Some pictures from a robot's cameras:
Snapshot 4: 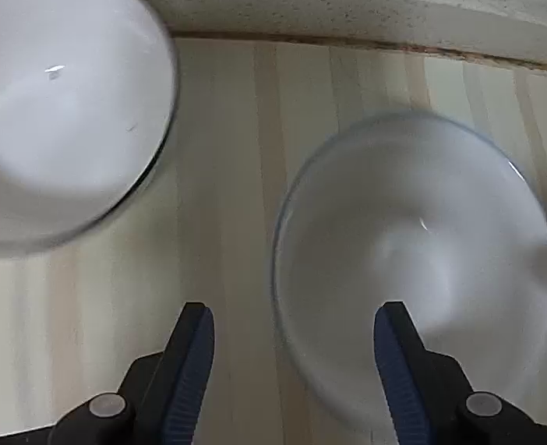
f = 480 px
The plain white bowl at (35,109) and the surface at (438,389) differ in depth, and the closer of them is the surface at (438,389).
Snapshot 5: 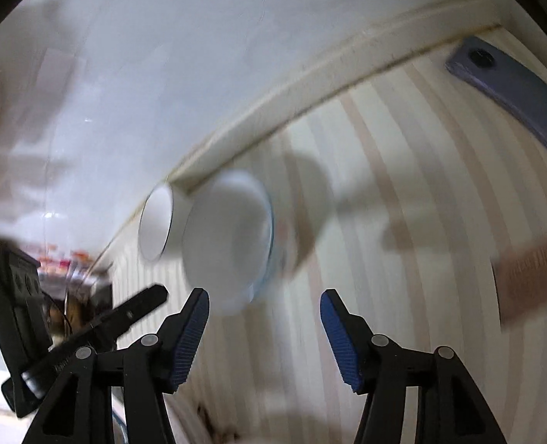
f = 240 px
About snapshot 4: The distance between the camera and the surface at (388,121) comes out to 17.4 centimetres.
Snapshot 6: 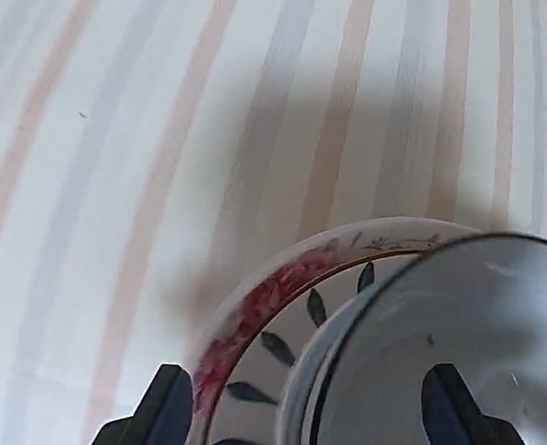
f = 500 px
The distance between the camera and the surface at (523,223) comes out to 25.3 centimetres.
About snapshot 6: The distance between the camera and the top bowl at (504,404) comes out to 13.3 centimetres.
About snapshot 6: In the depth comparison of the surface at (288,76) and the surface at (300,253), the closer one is the surface at (300,253).
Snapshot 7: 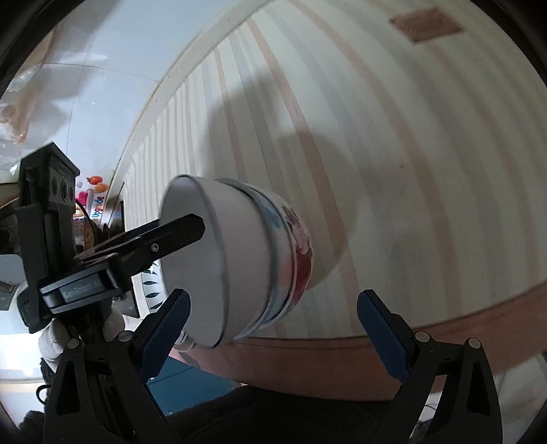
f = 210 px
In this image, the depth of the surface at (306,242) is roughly 14.6 centimetres.
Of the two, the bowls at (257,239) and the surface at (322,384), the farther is the surface at (322,384).
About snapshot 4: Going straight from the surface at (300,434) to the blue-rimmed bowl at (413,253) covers 9.6 centimetres.
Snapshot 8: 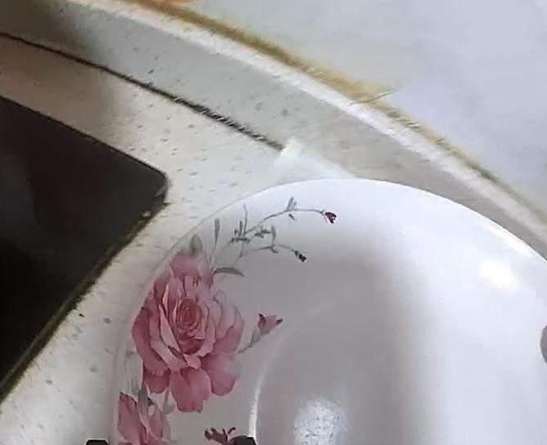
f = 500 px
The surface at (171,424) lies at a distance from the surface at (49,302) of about 8.7 centimetres.
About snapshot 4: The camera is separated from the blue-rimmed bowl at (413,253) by 21.1 centimetres.
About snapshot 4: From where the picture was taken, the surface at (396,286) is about 20.8 centimetres away.
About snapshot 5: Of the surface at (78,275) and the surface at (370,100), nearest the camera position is the surface at (370,100).
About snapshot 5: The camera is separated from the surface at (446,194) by 14.4 centimetres.
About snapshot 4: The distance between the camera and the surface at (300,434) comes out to 19.7 centimetres.
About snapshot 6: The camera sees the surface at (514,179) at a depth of 26.0 centimetres.
